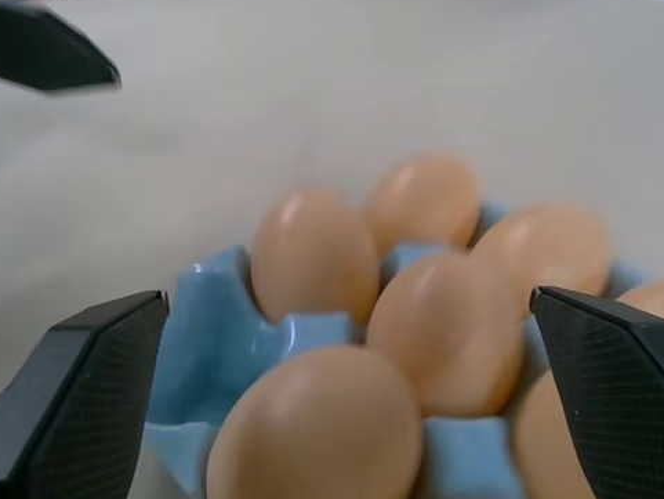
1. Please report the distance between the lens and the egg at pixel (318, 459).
In this image, the depth of the egg at pixel (318, 459) is roughly 109 millimeters.
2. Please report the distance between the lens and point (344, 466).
In this image, the depth of point (344, 466) is roughly 108 millimeters.
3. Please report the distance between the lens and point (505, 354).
In this image, the depth of point (505, 354) is roughly 140 millimeters.
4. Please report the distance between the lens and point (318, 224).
In this image, the depth of point (318, 224) is roughly 169 millimeters.
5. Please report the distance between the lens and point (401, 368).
In this image, the depth of point (401, 368) is roughly 141 millimeters.
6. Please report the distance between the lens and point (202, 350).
In this image, the depth of point (202, 350) is roughly 162 millimeters.
